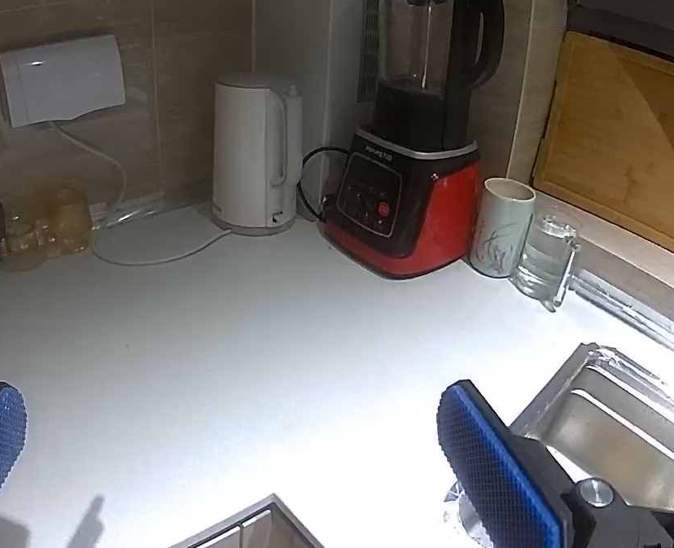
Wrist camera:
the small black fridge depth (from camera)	not in this picture
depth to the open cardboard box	not in this picture
the wooden board distance from viewpoint	72.2 cm
the spot at pixel (374, 344) vs the spot at pixel (361, 6) closest	the spot at pixel (374, 344)
camera-to-spot at pixel (420, 231) distance	72.4 cm
